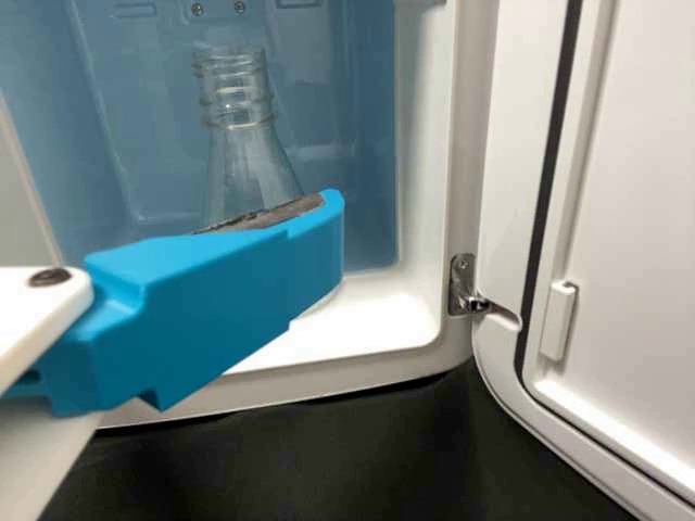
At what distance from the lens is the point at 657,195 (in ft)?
0.49

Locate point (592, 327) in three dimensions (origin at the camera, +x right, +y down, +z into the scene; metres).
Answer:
(0.095, 0.025, 0.182)

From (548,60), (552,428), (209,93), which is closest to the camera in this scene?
(548,60)

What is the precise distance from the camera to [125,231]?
402mm

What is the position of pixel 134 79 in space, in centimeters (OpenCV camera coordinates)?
(-15.6, -13.6, 35.6)

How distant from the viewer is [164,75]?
0.36 meters

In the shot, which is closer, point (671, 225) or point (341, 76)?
point (671, 225)

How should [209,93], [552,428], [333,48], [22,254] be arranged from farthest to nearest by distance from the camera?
[333,48] > [22,254] > [209,93] > [552,428]

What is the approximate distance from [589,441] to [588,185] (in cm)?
10.4

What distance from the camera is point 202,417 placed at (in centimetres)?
25.2

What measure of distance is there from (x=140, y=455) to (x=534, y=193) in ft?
0.71

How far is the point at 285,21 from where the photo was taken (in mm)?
350

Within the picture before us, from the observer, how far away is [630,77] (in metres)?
0.15

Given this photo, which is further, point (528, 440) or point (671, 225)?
point (528, 440)

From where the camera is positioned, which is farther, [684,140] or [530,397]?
[530,397]

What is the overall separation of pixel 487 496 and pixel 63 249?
0.923 feet

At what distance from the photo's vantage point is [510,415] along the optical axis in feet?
0.77

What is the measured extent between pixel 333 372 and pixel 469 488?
0.08 meters

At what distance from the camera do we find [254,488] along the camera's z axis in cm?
21.3

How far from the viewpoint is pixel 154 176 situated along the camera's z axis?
39.7cm

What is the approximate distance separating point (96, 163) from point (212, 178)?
0.546 feet

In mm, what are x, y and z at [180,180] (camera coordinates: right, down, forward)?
(-138, -68, 403)

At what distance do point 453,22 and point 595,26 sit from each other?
5.4 centimetres
